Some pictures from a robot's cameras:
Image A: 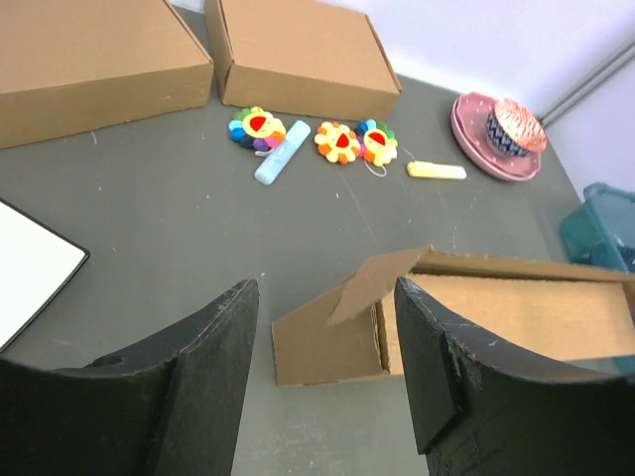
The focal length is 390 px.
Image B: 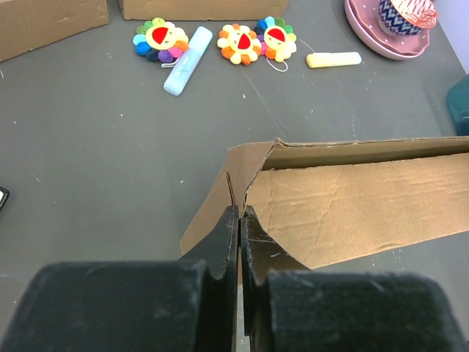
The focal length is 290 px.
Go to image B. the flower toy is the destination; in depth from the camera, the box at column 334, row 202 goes farther
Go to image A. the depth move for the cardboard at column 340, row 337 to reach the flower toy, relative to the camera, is farther
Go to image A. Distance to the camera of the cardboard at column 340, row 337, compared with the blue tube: closer.
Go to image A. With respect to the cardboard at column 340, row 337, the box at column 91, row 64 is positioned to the left in the frame.
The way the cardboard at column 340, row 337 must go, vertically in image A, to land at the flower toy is up.
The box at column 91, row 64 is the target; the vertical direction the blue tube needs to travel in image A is up.
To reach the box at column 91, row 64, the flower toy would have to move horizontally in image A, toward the left.
